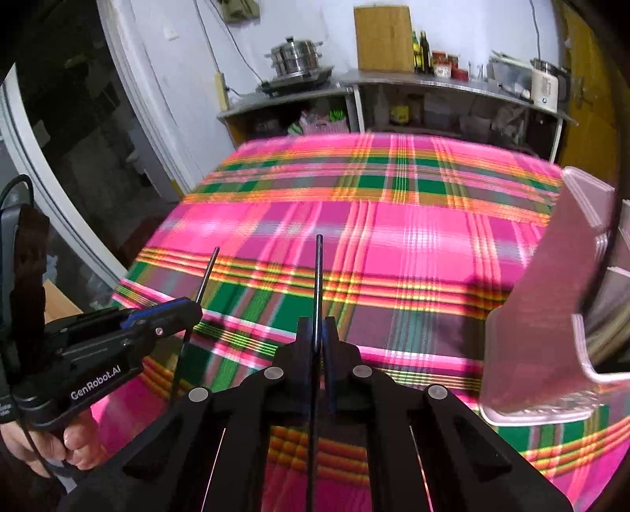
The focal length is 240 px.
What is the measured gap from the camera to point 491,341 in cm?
14.5

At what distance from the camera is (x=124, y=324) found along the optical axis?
12.4 centimetres

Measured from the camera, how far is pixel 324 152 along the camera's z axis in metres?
0.40

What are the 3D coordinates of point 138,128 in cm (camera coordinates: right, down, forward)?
(-124.7, -97.0, 118.4)

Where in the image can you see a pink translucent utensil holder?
[551,307]

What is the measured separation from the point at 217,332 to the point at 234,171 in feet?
1.09

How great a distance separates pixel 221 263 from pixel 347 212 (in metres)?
0.16

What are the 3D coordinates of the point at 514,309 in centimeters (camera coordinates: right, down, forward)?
(13.7, 3.1, 12.1)

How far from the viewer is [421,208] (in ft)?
0.84

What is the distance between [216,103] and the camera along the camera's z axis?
1.02 metres

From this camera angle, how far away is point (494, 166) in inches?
11.65

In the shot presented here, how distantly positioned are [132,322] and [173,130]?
118.1cm

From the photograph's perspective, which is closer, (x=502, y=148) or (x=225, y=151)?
(x=502, y=148)

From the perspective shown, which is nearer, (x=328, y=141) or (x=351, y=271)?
(x=351, y=271)

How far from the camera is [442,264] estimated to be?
20.3cm

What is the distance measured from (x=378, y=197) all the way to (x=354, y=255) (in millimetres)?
96

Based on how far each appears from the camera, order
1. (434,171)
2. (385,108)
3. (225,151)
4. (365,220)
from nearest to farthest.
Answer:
(365,220) → (434,171) → (385,108) → (225,151)

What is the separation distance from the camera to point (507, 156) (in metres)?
0.31
